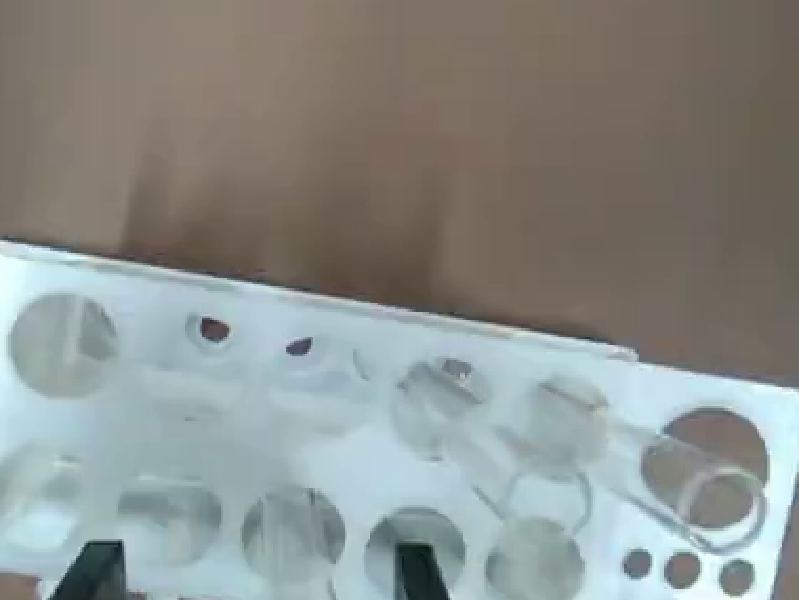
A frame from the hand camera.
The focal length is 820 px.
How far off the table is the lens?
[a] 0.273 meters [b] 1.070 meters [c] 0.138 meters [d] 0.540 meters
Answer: [a]
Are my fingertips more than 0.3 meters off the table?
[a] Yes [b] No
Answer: [b]
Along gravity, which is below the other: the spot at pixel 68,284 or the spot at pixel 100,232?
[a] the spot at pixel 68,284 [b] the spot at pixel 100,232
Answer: [b]
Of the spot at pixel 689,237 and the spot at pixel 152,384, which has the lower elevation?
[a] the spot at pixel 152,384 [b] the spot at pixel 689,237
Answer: [b]
